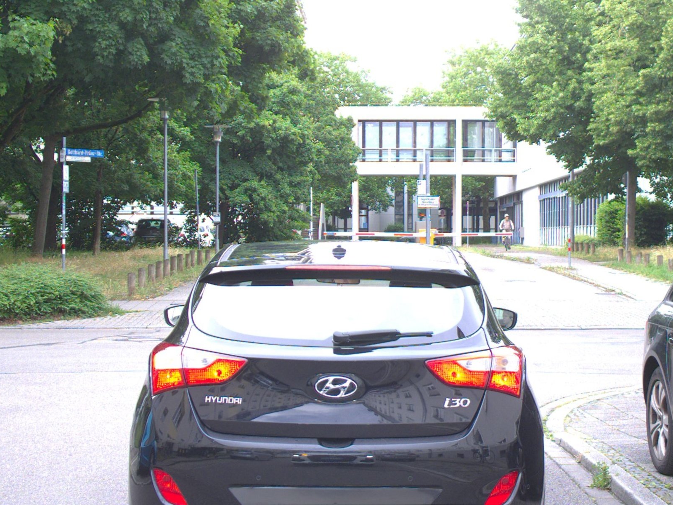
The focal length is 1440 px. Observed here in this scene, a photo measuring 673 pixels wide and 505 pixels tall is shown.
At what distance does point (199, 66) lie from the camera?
2977cm

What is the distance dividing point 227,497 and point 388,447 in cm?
66

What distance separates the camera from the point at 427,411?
5.60 m

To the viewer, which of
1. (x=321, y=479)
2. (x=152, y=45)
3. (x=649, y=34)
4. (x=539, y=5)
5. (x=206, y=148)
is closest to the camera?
(x=321, y=479)

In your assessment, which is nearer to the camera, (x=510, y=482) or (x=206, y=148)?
(x=510, y=482)

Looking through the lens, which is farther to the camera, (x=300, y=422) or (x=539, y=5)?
(x=539, y=5)

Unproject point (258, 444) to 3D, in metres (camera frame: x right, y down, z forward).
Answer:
(-0.31, 0.74, 5.62)

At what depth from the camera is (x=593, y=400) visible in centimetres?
1344

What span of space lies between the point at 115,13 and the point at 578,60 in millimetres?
25701

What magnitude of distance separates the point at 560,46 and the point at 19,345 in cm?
3165

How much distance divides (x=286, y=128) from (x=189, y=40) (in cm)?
2638

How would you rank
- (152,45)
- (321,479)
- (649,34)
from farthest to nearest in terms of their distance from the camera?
1. (649,34)
2. (152,45)
3. (321,479)

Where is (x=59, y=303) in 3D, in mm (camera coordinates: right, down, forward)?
(-4690, 862, 24543)

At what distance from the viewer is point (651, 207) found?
5475cm

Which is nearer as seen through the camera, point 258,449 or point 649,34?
point 258,449

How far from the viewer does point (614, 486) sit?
333 inches

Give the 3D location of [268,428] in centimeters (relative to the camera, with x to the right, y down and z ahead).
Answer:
(-26, 68, 562)

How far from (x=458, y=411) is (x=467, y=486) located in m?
0.30

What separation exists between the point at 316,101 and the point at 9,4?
28971 mm

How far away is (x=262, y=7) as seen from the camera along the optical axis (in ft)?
113

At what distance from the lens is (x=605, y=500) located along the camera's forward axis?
828cm

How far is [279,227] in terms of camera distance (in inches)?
2453

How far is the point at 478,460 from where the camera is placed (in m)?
5.73
